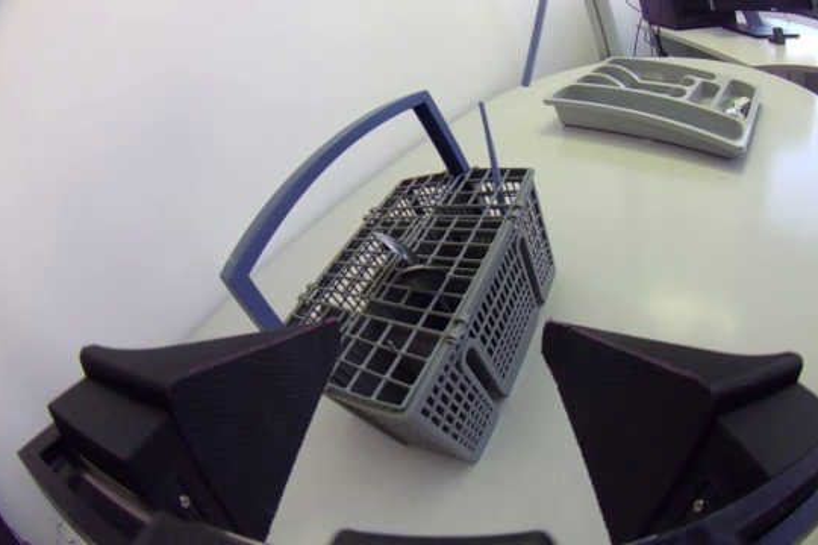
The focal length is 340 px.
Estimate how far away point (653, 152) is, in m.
0.414
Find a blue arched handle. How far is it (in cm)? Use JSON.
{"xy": [235, 274], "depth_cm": 14.6}
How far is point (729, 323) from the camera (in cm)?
20.9
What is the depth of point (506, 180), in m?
0.274
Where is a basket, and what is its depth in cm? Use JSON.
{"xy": [433, 341], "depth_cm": 18.5}
